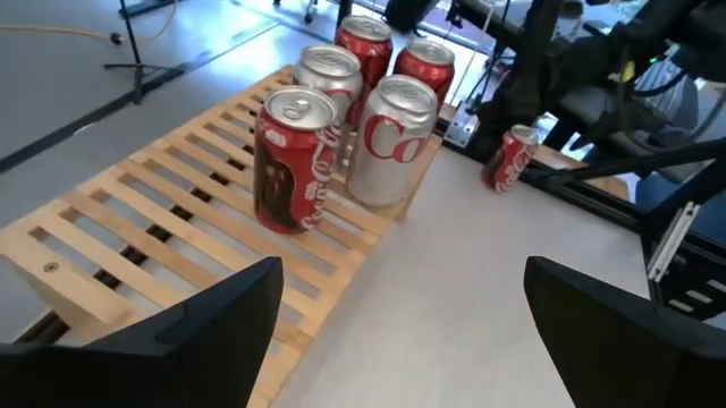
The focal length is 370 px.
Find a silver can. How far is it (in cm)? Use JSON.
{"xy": [329, 66], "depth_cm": 31.7}
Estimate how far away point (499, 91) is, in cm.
68.8
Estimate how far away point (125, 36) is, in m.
2.26
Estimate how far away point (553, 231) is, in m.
0.68
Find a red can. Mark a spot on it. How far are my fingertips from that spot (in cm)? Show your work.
Where the fingertips would meet: at (400, 271), depth ≈ 11.0 cm
Red can: at (503, 170), depth ≈ 67.3 cm
Forward = object depth − fingertip depth = 67.3 − 11.0 = 56.3 cm
Right of the fingertips ≈ 24.1 cm
Down from the fingertips ≈ -8.7 cm
Distance = √(forward² + right² + down²) = √(56.3² + 24.1² + (-8.7)²) = 61.9 cm
